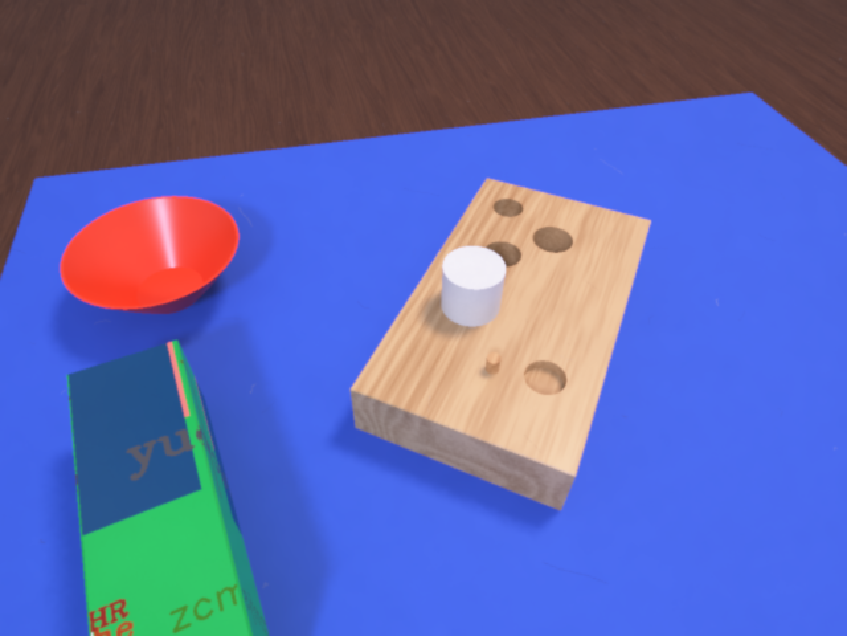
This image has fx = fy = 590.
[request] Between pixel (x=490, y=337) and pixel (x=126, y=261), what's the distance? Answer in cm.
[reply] 19.8
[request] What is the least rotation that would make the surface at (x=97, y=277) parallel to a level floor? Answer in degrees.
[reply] 51
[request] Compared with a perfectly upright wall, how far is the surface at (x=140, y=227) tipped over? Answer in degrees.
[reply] 39
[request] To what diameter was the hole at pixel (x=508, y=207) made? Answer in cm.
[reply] 1.6
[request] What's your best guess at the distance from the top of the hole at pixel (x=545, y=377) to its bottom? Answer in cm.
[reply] 0.5
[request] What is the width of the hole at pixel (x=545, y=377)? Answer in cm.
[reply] 1.8
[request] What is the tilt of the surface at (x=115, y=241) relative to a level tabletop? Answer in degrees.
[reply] 51
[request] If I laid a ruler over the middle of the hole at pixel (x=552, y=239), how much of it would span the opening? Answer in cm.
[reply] 2.1
